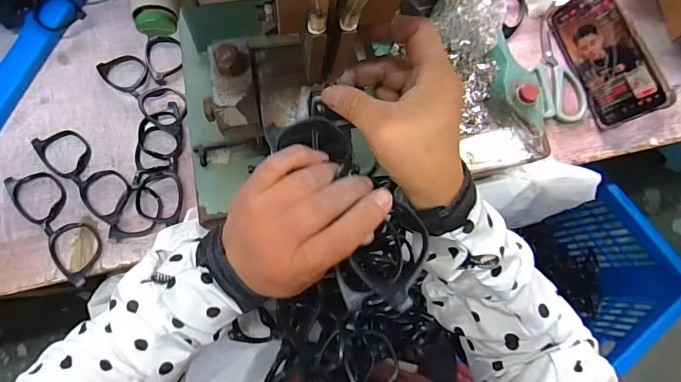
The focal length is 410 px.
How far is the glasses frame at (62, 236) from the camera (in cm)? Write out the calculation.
Edges: (10, 178), (83, 288)
True size parallel to the image plane ≈ 14.0 cm
Size in the image = √((83 − 10)² + (288 − 178)²) = 132 px
Depth = focal length × true size / size in the image = 410 × 14.0 / 132 = 43.5 cm
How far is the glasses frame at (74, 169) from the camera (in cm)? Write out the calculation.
Edges: (35, 138), (119, 218)
True size parallel to the image plane ≈ 12.7 cm
Size in the image = √((119 − 35)² + (218 − 138)²) = 116 px
Depth = focal length × true size / size in the image = 410 × 12.7 / 116 = 44.9 cm
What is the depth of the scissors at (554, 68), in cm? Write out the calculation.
Edges: (540, 20), (574, 124)
True size parallel to the image plane ≈ 14.0 cm
Size in the image = √((574 − 540)² + (124 − 20)²) = 109 px
Depth = focal length × true size / size in the image = 410 × 14.0 / 109 = 52.7 cm
